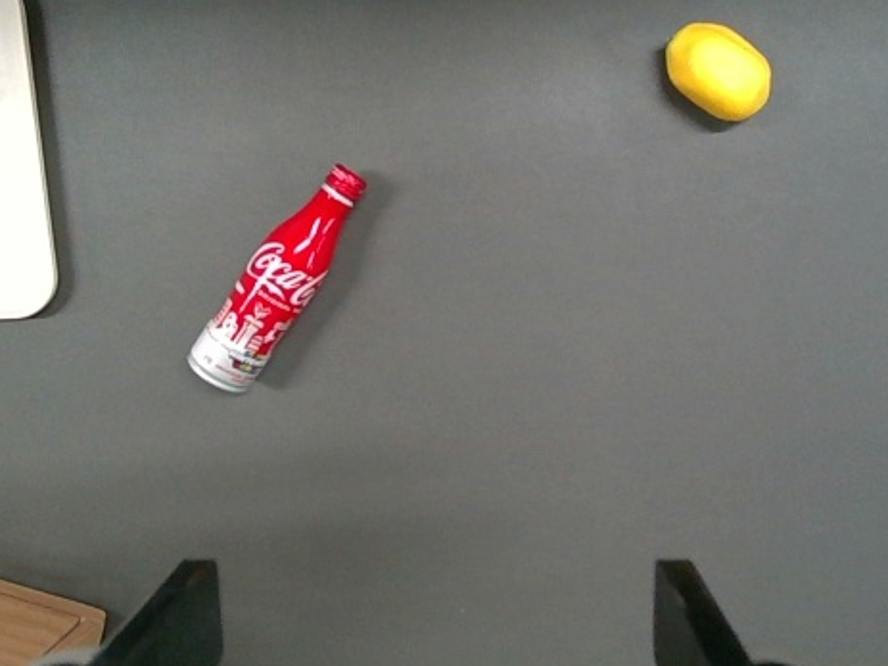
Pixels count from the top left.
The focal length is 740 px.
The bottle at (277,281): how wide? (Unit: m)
approx. 0.053 m
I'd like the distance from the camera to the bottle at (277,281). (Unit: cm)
approx. 54.0 cm
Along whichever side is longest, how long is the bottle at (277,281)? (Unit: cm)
approx. 19.5 cm
